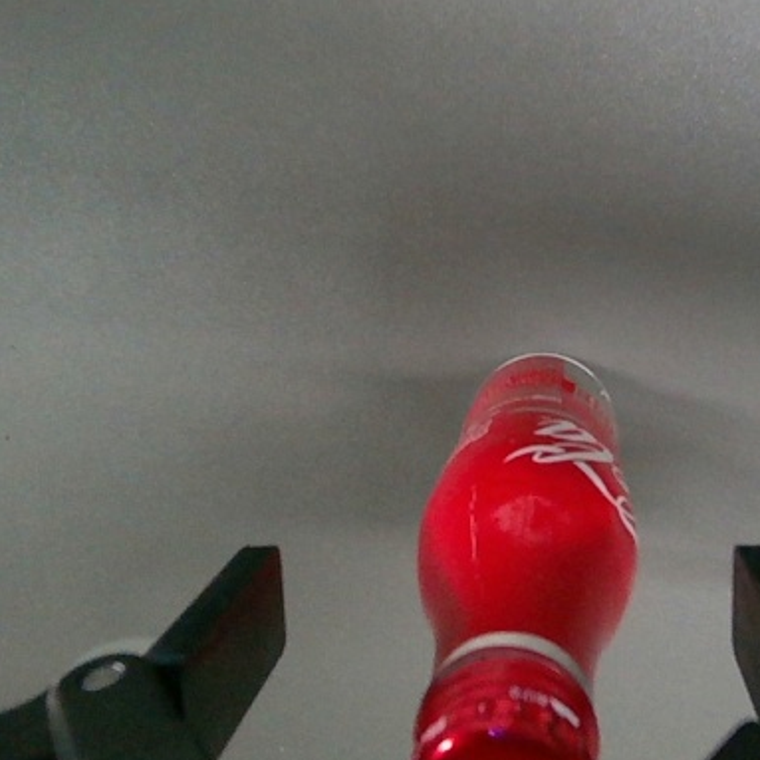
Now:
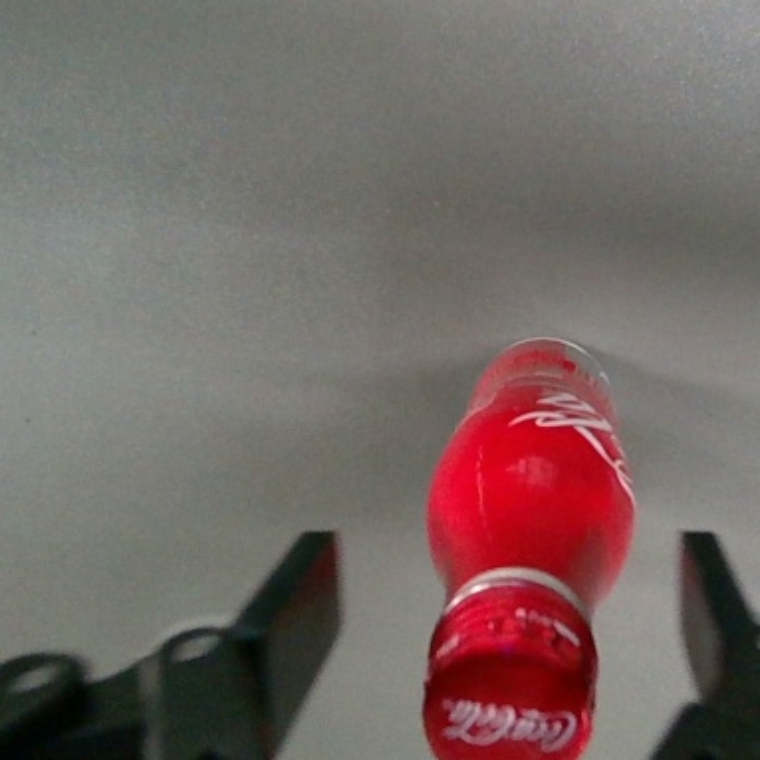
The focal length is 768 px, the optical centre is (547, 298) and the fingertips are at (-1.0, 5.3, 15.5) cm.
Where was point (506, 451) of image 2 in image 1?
[501, 491]
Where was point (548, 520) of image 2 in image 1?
[545, 574]
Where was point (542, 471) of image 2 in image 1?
[538, 515]
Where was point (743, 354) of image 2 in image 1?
[749, 369]
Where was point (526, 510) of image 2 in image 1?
[521, 562]
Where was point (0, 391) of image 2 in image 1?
out of view
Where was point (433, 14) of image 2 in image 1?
[427, 16]
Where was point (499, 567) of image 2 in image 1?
[492, 631]
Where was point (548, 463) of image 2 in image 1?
[545, 505]
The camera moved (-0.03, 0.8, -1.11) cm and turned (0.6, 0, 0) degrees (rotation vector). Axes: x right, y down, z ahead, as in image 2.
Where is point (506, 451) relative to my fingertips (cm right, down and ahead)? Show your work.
In image 1: (501, 491)
Lens distortion: small
Corrected for the turn = (501, 491) rotated by (-0.6, 0, 0) degrees = (501, 500)
Shift in y = 500 - 451 = 49 px
Pixels from centre = 500 - 298 = 202 px
Depth = (focal length * move down - pixels from centre * move ahead) / shift = (768 * 0.8 - 202 * (-1.11)) / 49 = (614.4 - (-224.22)) / 49 = 838.62 / 49 = 17.1 cm
Right of the camera = (x - centre x) * depth / focal length = (506 - 547) * 17.1 / 768 = -0.9 cm
Down from the camera = (y - centre y) * depth / focal length = (451 - 298) * 17.1 / 768 = 3.4 cm
From the fingertips = (right, down, depth) - fingertips = (-0.9, 3.4, 17.1) - (-1.0, 5.3, 15.5) = (0.1, -1.9, 1.6) cm
Between the fingers? no
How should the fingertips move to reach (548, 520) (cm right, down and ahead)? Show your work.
In image 1: (545, 574)
Lens distortion: small
Corrected for the turn = (545, 574) rotated by (-0.6, 0, 0) degrees = (545, 583)
Shift in y = 583 - 520 = 63 px
Pixels from centre = 583 - 298 = 285 px
Depth = (focal length * move down - pixels from centre * move ahead) / shift = (768 * 0.8 - 285 * (-1.11)) / 63 = (614.4 - (-316.35)) / 63 = 930.75 / 63 = 14.8 cm
Right of the camera = (x - centre x) * depth / focal length = (548 - 547) * 14.8 / 768 = 0.0 cm
Down from the camera = (y - centre y) * depth / focal length = (520 - 298) * 14.8 / 768 = 4.3 cm
From the fingertips = (right, down, depth) - fingertips = (0.0, 4.3, 14.8) - (-1.0, 5.3, 15.5) = (1.0, -1.0, -0.7) cm
Between the fingers? maybe
